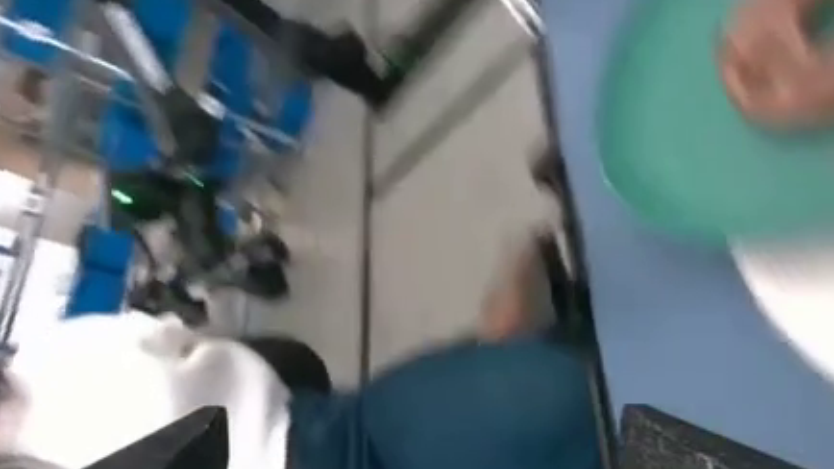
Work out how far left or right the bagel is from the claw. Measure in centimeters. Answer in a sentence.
The lateral offset of the bagel from the gripper fingertips is 22.4cm right.
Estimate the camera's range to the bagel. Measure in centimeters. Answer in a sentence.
The bagel has a depth from the camera of 32.8cm.
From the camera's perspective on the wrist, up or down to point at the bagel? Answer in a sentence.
From the wrist cam's viewpoint, getting the tool on the bagel means going up.
